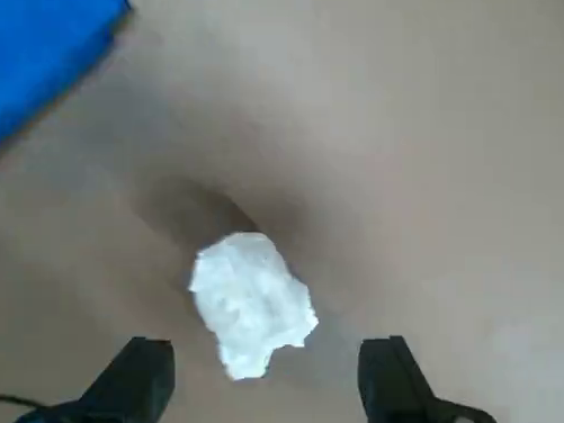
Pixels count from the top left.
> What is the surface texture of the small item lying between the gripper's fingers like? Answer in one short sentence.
Its surface is crumpled and uneven, with ragged edges.
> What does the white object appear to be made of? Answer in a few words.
Thin paper, like tissue
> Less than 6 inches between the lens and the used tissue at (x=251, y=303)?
No
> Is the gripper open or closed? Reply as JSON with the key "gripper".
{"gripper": "open"}
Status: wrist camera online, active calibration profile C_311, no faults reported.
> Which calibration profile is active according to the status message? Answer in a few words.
Profile C_311
